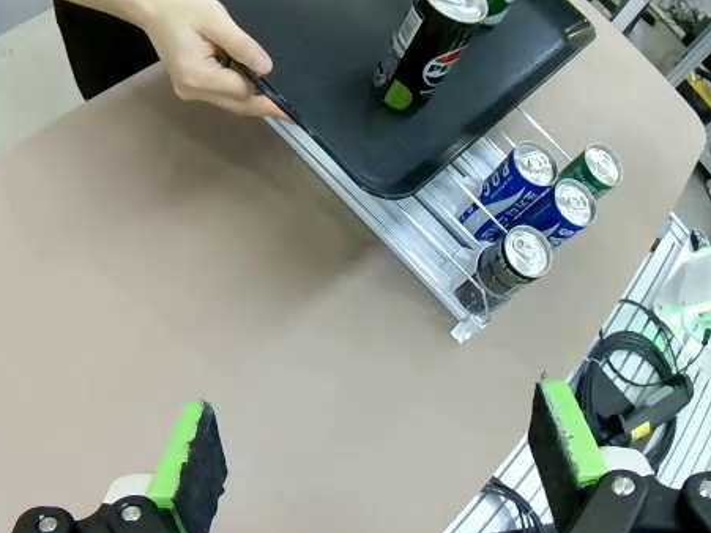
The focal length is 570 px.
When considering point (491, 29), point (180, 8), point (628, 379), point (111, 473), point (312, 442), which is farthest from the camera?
point (628, 379)

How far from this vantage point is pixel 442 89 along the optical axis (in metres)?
0.531

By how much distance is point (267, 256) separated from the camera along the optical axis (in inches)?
22.69

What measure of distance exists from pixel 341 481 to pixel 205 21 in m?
0.427

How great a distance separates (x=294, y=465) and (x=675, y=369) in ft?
2.265

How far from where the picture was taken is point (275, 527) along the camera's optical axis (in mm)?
486

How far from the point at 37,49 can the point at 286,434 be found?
160.6 cm

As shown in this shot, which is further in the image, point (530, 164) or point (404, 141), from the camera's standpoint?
point (530, 164)

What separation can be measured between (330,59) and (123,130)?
0.245 meters

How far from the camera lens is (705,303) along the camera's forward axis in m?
0.852

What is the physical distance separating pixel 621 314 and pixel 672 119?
0.357 metres

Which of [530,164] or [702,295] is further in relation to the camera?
[702,295]

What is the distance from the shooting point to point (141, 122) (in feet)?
1.919

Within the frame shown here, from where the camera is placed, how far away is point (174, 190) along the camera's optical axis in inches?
22.48

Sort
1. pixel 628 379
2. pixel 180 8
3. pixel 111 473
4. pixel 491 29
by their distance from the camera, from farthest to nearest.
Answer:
pixel 628 379 → pixel 491 29 → pixel 111 473 → pixel 180 8

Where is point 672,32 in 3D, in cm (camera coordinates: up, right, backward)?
(126.4, 177.4, -264.1)

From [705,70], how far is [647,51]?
13.62 inches

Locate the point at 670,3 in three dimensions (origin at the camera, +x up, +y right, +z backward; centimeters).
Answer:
(147.9, 184.3, -270.2)

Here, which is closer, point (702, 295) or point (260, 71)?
point (260, 71)

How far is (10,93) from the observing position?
1.441 meters

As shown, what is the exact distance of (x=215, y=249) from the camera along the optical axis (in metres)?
0.563

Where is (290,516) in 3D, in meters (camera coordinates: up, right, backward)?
(-0.232, -0.058, -0.494)

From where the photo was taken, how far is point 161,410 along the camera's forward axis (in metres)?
0.495
